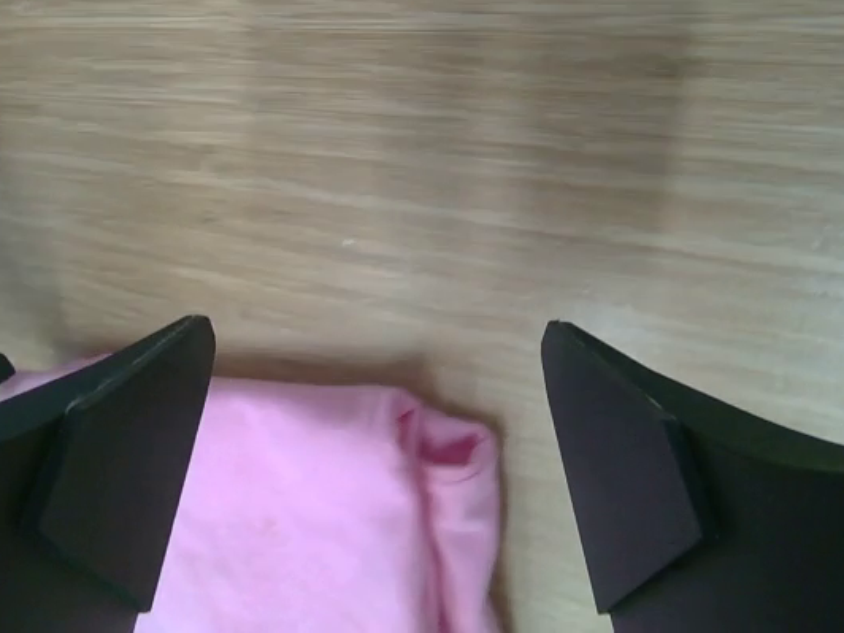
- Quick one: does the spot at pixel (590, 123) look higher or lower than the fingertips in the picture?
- higher
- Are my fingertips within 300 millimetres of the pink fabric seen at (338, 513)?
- yes
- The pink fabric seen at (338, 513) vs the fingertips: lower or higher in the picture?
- lower
